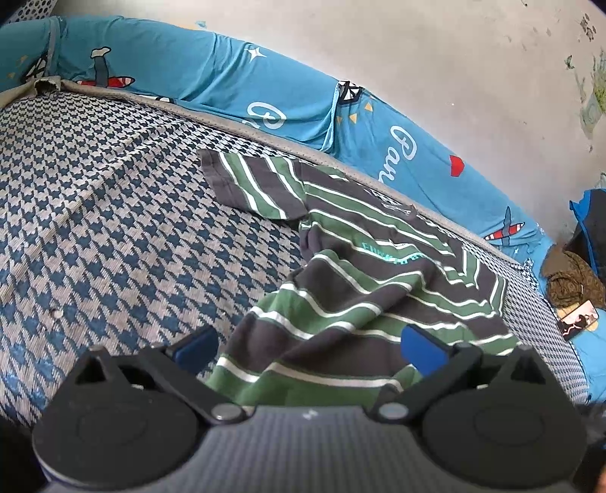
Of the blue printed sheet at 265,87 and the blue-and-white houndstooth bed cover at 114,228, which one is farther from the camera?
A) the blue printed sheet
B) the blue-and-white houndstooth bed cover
A
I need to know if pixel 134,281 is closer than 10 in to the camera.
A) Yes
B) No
A
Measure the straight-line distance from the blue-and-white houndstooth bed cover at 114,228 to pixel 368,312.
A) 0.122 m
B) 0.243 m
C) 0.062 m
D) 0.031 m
B
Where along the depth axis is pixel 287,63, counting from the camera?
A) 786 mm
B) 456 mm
B
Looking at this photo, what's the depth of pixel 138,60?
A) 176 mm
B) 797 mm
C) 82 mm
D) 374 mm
D
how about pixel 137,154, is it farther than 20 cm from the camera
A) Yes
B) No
A
